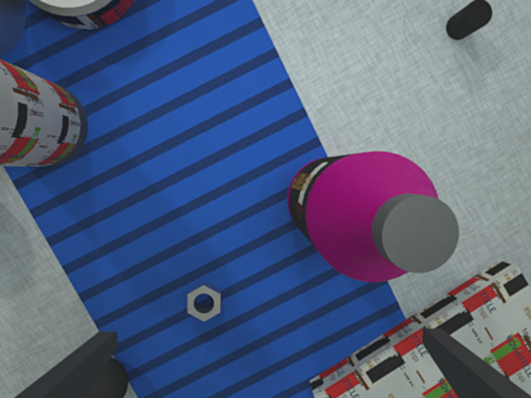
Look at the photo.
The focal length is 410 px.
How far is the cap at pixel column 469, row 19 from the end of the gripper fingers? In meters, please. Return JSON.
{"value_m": 0.278}

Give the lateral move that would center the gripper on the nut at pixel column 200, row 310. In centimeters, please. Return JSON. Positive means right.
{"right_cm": -5.5}

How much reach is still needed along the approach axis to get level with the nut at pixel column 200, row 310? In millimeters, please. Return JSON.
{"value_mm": 175}

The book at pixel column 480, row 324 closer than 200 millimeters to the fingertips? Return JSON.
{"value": false}

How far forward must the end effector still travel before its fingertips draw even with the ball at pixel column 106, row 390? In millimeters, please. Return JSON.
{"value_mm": 140}

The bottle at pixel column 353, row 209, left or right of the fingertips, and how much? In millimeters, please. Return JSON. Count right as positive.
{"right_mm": 38}

